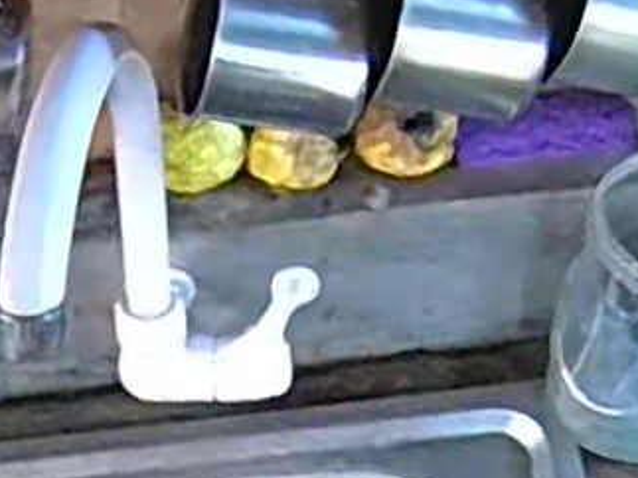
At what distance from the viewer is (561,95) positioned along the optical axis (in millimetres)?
702

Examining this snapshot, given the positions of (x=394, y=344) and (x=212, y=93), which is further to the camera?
(x=394, y=344)

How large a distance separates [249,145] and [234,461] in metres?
0.18

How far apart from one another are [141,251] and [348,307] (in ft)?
0.54

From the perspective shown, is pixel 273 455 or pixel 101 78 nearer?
pixel 101 78

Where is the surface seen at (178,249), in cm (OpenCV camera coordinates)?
(-7.6, 0.6, 72.2)

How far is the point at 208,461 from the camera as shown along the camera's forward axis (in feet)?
2.50

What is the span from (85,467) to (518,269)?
27.9cm

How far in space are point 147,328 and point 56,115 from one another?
24.5 cm

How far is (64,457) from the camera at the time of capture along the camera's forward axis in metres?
0.79

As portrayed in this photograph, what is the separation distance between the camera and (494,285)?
0.75 meters

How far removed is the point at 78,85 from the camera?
0.46m

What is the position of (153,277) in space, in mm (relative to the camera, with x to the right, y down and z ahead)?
(-81, 19, 654)

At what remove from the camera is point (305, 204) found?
71.9 centimetres

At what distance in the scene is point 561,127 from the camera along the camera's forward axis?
2.318 ft

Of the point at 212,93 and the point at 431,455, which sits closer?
the point at 212,93

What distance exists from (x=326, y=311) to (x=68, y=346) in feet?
0.51

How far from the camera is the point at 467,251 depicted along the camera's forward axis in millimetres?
737

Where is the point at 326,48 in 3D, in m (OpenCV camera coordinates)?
(0.003, -0.068, 0.479)

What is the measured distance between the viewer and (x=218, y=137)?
0.70 meters

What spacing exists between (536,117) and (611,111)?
4.1cm
